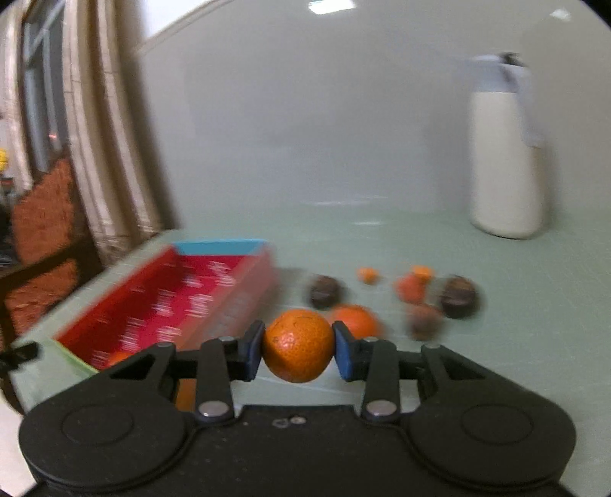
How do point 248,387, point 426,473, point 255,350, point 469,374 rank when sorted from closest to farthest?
point 426,473 → point 469,374 → point 255,350 → point 248,387

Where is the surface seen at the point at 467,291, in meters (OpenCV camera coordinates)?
(0.151, 0.029, 0.224)

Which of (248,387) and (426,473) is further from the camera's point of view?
(248,387)

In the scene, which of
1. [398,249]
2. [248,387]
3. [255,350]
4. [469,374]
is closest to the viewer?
[469,374]

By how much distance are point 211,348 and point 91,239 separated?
0.86 metres

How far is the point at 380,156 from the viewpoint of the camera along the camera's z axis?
479mm

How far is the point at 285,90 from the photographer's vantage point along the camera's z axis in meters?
0.48

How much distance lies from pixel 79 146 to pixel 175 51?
1.180 ft

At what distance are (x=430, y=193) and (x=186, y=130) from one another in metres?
0.57

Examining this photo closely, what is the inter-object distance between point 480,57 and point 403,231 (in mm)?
294

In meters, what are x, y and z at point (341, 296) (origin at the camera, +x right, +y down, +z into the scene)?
(0.043, 0.039, 0.295)

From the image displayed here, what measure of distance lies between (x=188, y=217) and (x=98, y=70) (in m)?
0.53

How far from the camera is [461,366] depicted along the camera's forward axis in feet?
0.24

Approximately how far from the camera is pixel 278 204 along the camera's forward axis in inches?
23.95

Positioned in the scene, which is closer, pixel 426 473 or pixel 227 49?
pixel 426 473

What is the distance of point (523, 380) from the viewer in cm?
15.1

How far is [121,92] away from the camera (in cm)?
54.6

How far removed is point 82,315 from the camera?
0.815 ft

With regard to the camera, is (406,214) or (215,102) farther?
(215,102)

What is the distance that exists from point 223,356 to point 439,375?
65 millimetres

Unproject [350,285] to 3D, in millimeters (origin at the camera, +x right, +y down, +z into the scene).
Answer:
(57, 29, 320)

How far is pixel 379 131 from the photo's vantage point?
1.501 ft

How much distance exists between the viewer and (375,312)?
0.27 m
